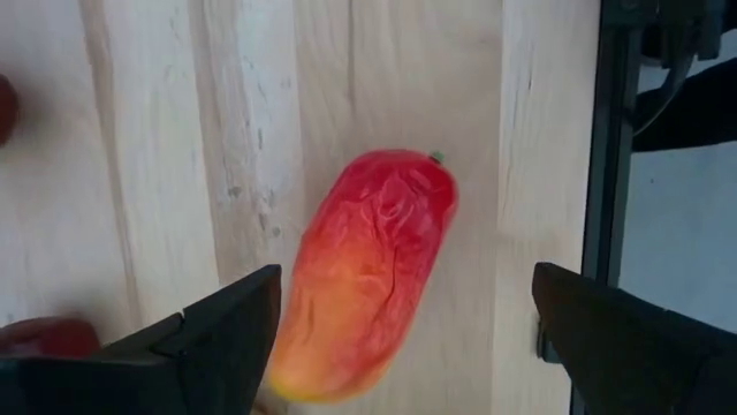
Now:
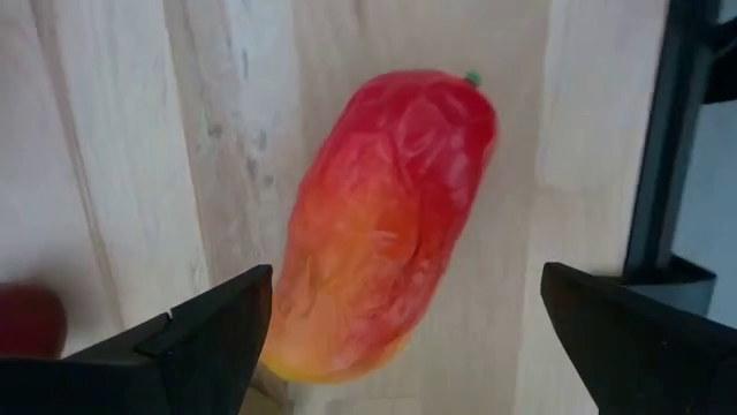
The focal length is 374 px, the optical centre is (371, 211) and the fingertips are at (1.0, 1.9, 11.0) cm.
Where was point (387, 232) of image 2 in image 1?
[369, 277]
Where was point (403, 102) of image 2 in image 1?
[381, 178]
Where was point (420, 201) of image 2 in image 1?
[395, 253]
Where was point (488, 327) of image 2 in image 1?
[462, 357]
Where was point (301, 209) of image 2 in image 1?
[302, 258]
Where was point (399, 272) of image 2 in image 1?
[378, 309]
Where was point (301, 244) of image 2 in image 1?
[302, 286]
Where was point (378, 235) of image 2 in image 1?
[362, 280]
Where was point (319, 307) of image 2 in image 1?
[315, 336]
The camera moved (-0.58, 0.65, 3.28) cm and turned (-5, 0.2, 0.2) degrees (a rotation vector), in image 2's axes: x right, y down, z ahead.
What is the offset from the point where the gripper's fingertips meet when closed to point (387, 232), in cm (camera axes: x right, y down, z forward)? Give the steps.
Match in image 1: (369, 277)
Lens distortion: small
Corrected for the turn = (369, 277) rotated by (5, -0.2, -0.2) degrees = (368, 244)
Parallax in x = 368 - 387 = -19 px
Pixels from centre = 368 - 371 = -3 px
Depth = (focal length · move right - pixels from centre · move ahead) / parallax = (374 · (-0.58) - (-3) · 3.28) / (-19) = (-216.92 - (-9.84)) / (-19) = -207.08 / (-19) = 10.9 cm
Right of the camera = (x - centre x) · depth / focal length = (387 - 371) · 10.9 / 374 = 0.5 cm
Down from the camera = (y - centre y) · depth / focal length = (232 - 211) · 10.9 / 374 = 0.6 cm
From the fingertips = (right, down, depth) - fingertips = (0.5, 0.6, 10.9) - (1.0, 1.9, 11.0) = (-0.5, -1.3, -0.1) cm
Would closing now pinch that exact spot? maybe
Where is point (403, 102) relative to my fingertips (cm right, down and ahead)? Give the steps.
Match in image 1: (381, 178)
Lens distortion: small
Corrected for the turn = (381, 178) rotated by (5, -0.2, -0.2) degrees = (380, 145)
Parallax in y = 145 - 102 = 43 px
Pixels from centre = 145 - 211 = -66 px
Depth = (focal length · move down - pixels from centre · move ahead) / parallax = (374 · 0.65 - (-66) · 3.28) / 43 = (243.1 - (-216.48)) / 43 = 459.58 / 43 = 10.7 cm
Right of the camera = (x - centre x) · depth / focal length = (403 - 371) · 10.7 / 374 = 0.9 cm
Down from the camera = (y - centre y) · depth / focal length = (102 - 211) · 10.7 / 374 = -3.1 cm
From the fingertips = (right, down, depth) - fingertips = (0.9, -3.1, 10.7) - (1.0, 1.9, 11.0) = (-0.1, -5.0, -0.3) cm
Would closing now pinch that exact spot? no
